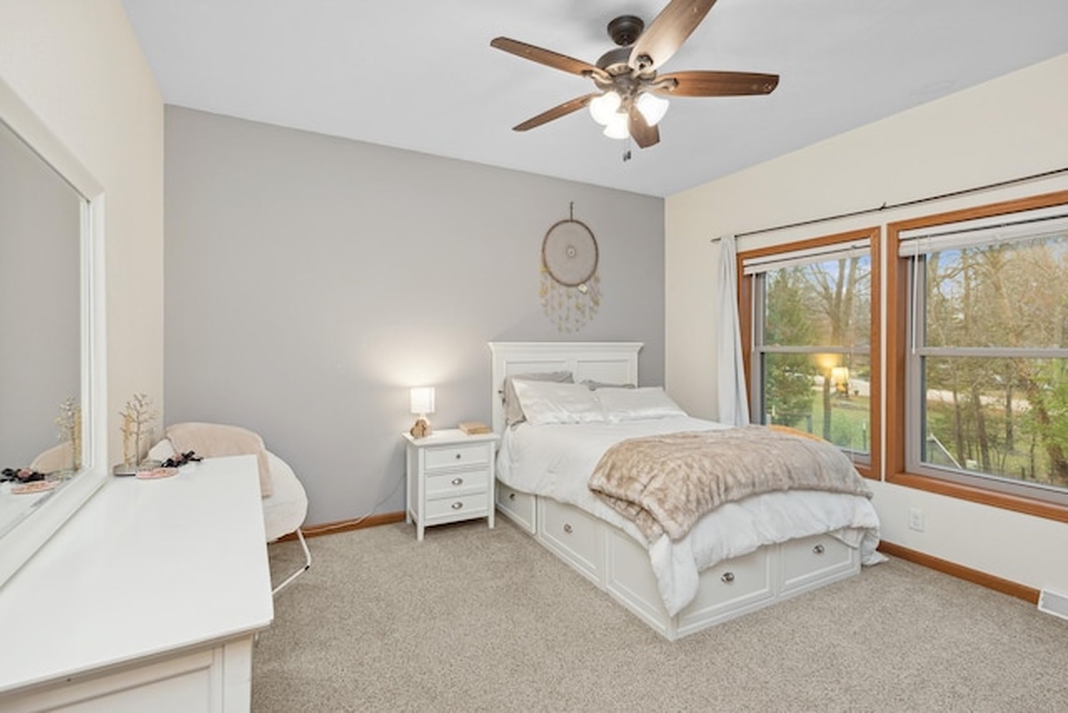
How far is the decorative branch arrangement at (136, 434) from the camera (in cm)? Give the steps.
Edges: (135, 393), (139, 463)
Physical span: about 29.4 cm
Span in the image = sqrt((139 - 135)^2 + (463 - 393)^2) = 70 px
Focal length: about 510 px
Depth = focal length * physical span / span in the image = 510 * 29.4 / 70 = 214.2 cm
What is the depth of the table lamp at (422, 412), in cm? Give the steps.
Edges: (422, 386), (422, 438)
Physical span: about 34.9 cm
Span in the image = 438 - 386 = 52 px
Depth = focal length * physical span / span in the image = 510 * 34.9 / 52 = 342.3 cm
